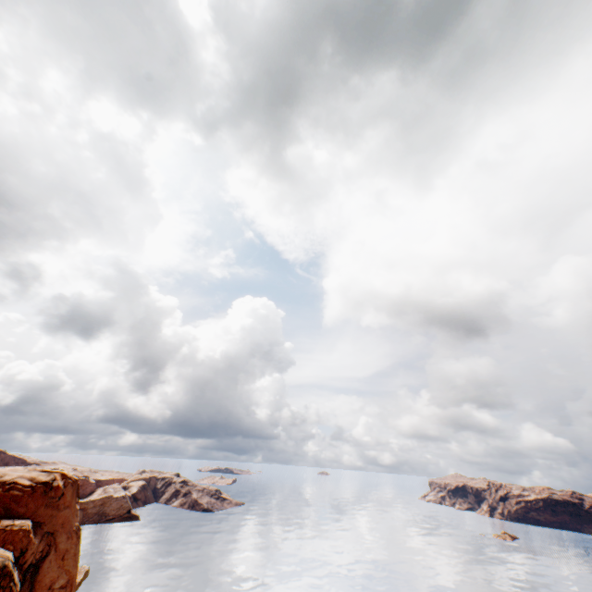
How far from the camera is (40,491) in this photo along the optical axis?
36.3 metres

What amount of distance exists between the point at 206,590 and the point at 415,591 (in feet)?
136

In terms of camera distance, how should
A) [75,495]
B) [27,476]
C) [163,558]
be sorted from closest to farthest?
[27,476] → [75,495] → [163,558]

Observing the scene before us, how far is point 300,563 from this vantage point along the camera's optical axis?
7025cm

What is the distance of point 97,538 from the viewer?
7788 cm

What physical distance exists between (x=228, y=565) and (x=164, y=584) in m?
15.4

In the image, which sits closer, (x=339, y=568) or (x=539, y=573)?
(x=339, y=568)

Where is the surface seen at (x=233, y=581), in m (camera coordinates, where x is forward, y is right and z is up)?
(59.00, -12.45, -56.88)

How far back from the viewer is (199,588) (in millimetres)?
55125

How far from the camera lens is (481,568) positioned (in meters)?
75.1

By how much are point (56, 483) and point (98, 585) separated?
31.4m

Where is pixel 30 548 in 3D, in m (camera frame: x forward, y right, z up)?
(32.00, -28.75, -27.25)

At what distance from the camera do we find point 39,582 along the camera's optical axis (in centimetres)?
3366

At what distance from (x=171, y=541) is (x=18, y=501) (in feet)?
202

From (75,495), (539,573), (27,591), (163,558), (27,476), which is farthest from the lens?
(539,573)

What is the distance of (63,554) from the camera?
123 feet

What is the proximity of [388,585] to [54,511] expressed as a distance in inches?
2551

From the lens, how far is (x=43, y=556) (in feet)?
115

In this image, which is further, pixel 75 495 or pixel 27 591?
pixel 75 495

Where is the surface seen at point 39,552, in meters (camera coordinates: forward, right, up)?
(33.56, -29.10, -29.10)

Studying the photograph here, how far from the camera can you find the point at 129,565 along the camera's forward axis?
63.0m

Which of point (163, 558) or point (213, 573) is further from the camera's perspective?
point (163, 558)

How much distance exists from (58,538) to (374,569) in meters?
67.4
